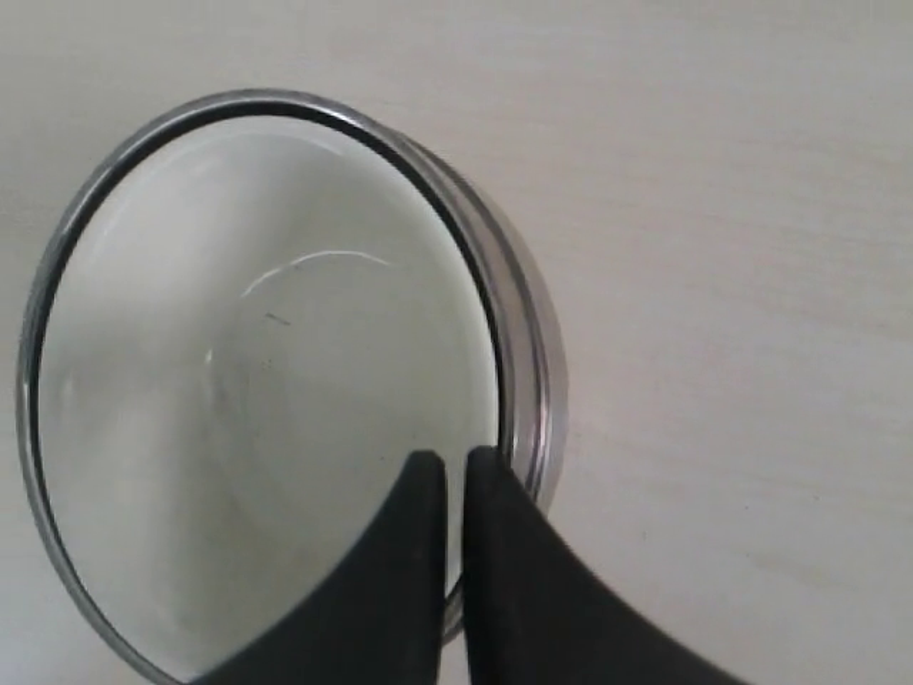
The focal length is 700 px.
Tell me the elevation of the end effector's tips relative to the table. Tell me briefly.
I'd estimate 8.8 centimetres.

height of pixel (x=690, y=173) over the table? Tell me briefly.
It's 0.0 centimetres up.

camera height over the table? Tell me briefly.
It's 19.8 centimetres up.

